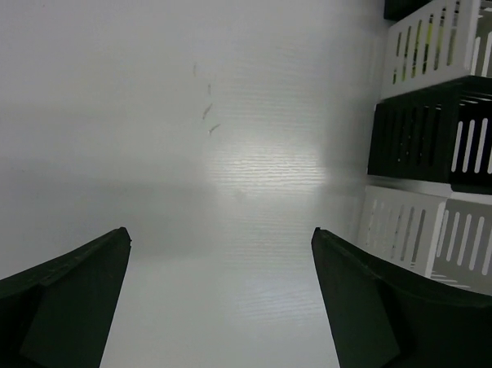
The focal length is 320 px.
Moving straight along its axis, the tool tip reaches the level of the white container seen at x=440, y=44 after 17.8cm.
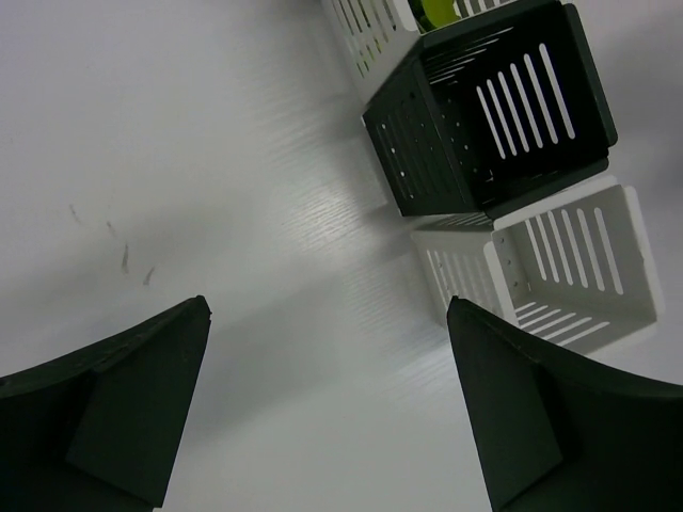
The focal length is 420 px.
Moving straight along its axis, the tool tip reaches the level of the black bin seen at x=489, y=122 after 16.2cm.
